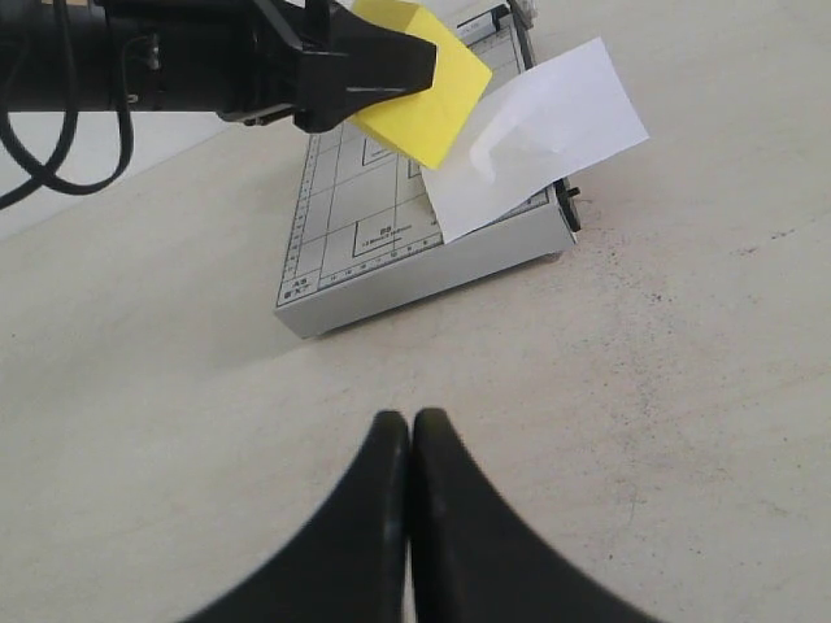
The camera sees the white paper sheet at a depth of 14 inches.
